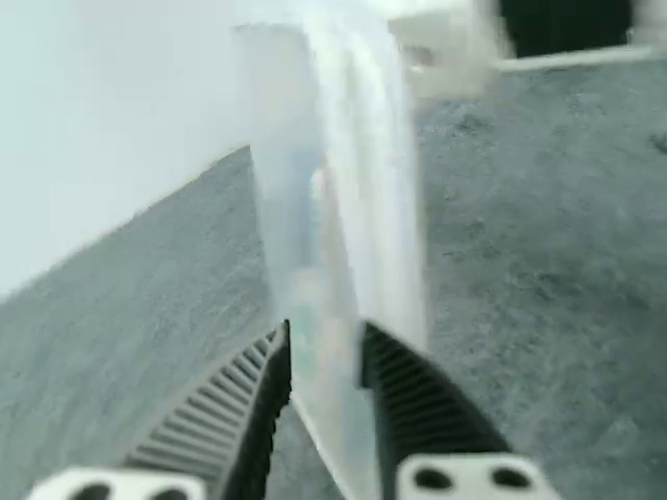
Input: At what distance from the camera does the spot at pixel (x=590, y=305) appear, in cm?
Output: roughly 25.1 cm
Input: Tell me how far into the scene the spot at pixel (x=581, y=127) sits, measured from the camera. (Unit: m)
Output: roughly 0.365 m
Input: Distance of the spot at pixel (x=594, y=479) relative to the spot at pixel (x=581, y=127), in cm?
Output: roughly 26.8 cm
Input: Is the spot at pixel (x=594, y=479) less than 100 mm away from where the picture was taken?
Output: no
